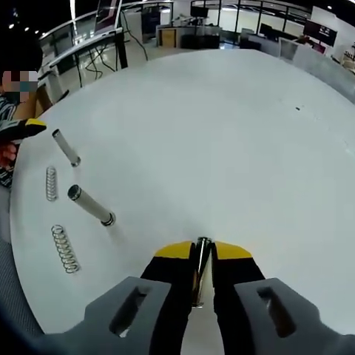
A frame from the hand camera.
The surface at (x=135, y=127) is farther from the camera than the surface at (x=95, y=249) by 93 millimeters.
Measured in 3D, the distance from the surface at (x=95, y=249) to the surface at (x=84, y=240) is 16 millimeters.
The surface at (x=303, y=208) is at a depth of 126 millimeters.
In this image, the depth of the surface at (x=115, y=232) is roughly 134 millimeters.
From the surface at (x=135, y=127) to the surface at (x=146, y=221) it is 143 millimeters.
